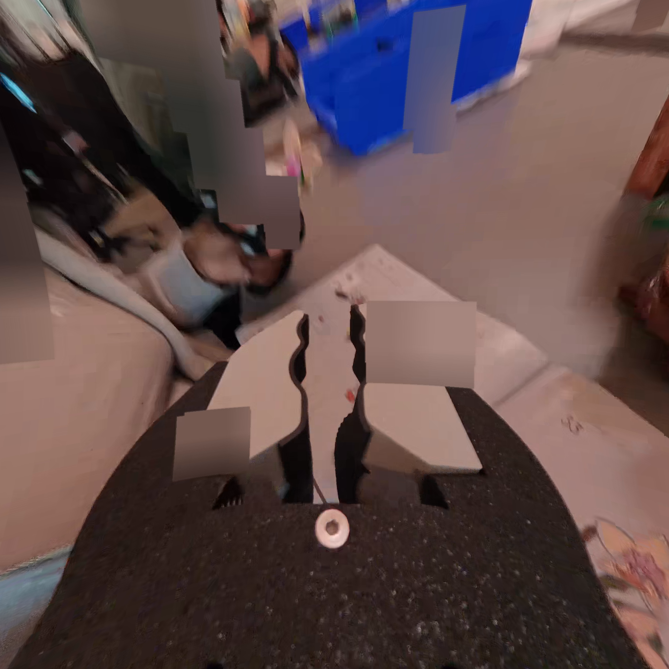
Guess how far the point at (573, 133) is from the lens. 11.9 inches.
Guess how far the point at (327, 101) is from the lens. 20.9 inches.
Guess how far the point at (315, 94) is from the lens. 20.6 inches.
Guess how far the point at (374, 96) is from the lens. 15.1 inches.
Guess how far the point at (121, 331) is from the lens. 10.2 inches.
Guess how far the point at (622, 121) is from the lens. 11.3 inches.
